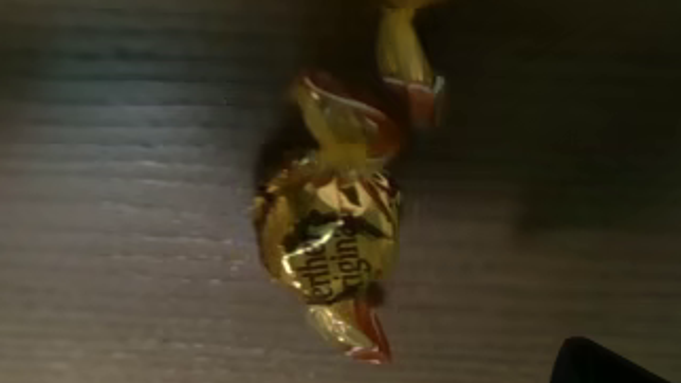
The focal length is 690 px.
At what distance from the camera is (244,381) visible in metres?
0.137

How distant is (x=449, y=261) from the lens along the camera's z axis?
124 mm

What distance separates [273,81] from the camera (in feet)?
0.320

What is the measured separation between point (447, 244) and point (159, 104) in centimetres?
5.4

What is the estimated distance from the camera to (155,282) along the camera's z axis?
0.118m

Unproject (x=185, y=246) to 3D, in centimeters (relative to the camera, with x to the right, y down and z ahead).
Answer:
(-2.6, 0.9, 11.4)

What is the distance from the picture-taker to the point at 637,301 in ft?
0.448

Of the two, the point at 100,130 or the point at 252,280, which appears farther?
the point at 252,280

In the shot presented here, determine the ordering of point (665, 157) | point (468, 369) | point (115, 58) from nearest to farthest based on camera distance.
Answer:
point (115, 58), point (665, 157), point (468, 369)

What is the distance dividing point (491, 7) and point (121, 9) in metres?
0.050

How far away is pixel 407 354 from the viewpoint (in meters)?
0.138

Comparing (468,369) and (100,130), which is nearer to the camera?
(100,130)

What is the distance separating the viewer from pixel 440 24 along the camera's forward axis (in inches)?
3.79

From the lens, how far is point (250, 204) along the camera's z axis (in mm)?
110

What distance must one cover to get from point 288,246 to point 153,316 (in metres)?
0.036

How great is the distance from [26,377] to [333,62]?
0.085m

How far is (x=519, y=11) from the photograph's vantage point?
0.097 m

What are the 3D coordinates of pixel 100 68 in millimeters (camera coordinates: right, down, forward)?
(-33, -17, 92)

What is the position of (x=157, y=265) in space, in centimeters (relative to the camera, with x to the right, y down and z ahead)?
(-3.1, 1.3, 11.6)

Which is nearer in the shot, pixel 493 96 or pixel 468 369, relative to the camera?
pixel 493 96

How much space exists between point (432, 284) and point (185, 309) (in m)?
0.044

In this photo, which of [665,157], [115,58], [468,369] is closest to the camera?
[115,58]

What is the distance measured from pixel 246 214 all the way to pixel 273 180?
0.011m
